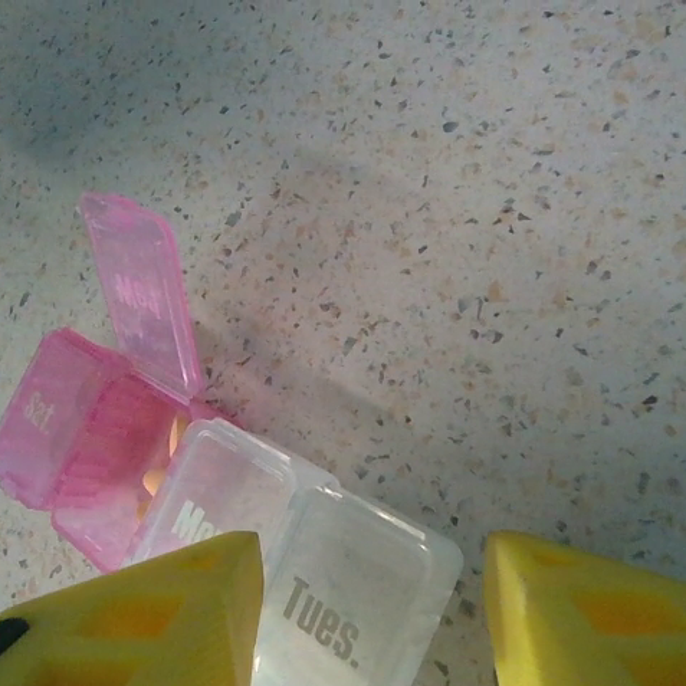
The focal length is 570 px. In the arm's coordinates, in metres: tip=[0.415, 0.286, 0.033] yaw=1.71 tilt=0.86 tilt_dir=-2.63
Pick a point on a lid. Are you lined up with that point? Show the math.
Lid: at (227, 482)
Spot straight below the gripper: (383, 559)
Offset right in the image ≈ -0.029 m
Offset up in the image ≈ 0.013 m
Image right, in the arm's axes = (cos(yaw), sin(yaw)) = (cos(1.71), sin(1.71)) = (-0.139, 0.990)
Image up, in the arm's axes = (-sin(yaw), cos(yaw)) = (-0.990, -0.139)
Move = offset right · image right + offset up · image up = -0.029 · (-0.139, 0.990) + 0.013 · (-0.990, -0.139) = (-0.009, -0.031) m
New position = tip + move = (0.415, 0.286) + (-0.009, -0.031) = (0.406, 0.255) m
Length of the move = √((-0.009)² + (-0.031)²) = 0.032 m
Lined up (within 0.02 m)? 0.032 ≥ 0.02, so no
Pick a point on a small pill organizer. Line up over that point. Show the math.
Small pill organizer: at (88, 449)
Spot straight below the gripper: (383, 559)
Offset right in the image ≈ -0.070 m
Offset up in the image ≈ 0.023 m
Image right, in the arm's axes = (cos(yaw), sin(yaw)) = (cos(1.71), sin(1.71)) = (-0.139, 0.990)
Image up, in the arm's axes = (-sin(yaw), cos(yaw)) = (-0.990, -0.139)
Move = offset right · image right + offset up · image up = -0.070 · (-0.139, 0.990) + 0.023 · (-0.990, -0.139) = (-0.013, -0.072) m
New position = tip + move = (0.415, 0.286) + (-0.013, -0.072) = (0.402, 0.214) m
Length of the move = √((-0.013)² + (-0.072)²) = 0.073 m
Lined up to begin with (within 0.02 m)? 0.073 ≥ 0.02, so no
